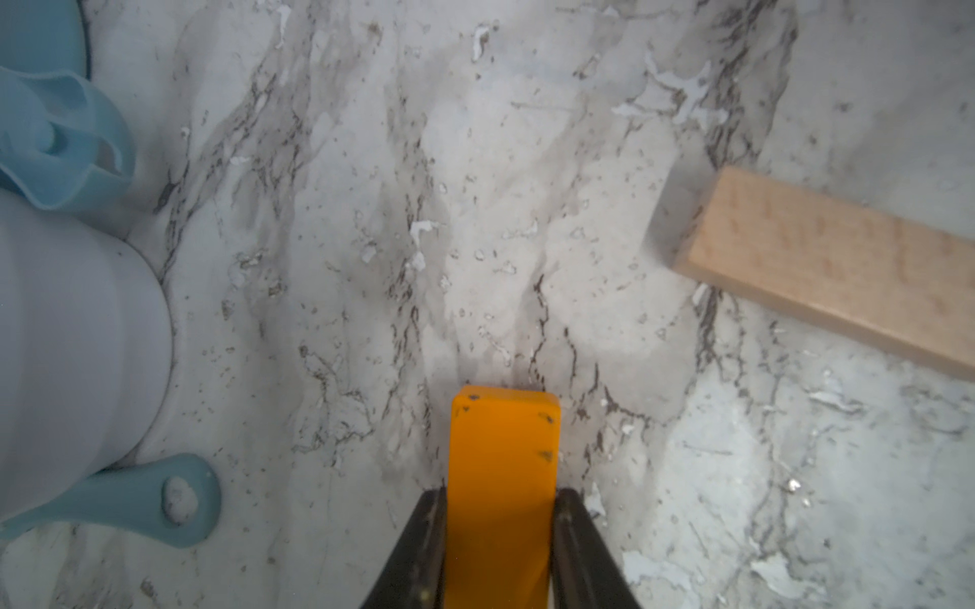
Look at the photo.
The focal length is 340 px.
**Question:** How far must the fingertips go to be at the teal brush handle?
**Answer:** ~14.9 cm

**Question:** Tell me how far the end effector's fingertips are from the orange block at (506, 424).
**Answer:** ~3.0 cm

